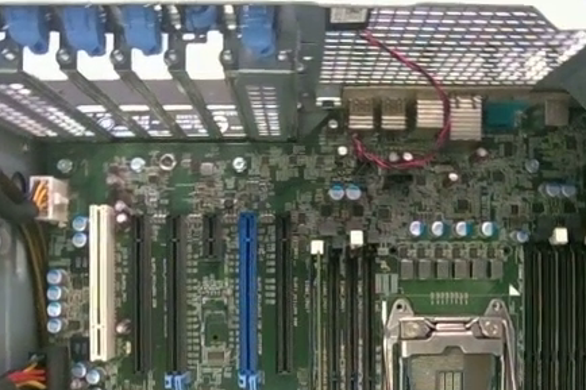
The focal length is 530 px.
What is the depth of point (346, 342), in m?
0.306
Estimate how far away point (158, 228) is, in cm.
30.6
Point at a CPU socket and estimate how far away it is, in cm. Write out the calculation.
Location: (450, 389)
Opposite edges: (384, 386), (517, 386)
Size in the image = 517 - 384 = 133 px
Physical size ≈ 7.8 cm
Depth = focal length × physical size / size in the image = 530 × 7.8 / 133 = 31.1 cm
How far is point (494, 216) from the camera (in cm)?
31.0
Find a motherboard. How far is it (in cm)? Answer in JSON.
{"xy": [263, 304], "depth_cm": 30.7}
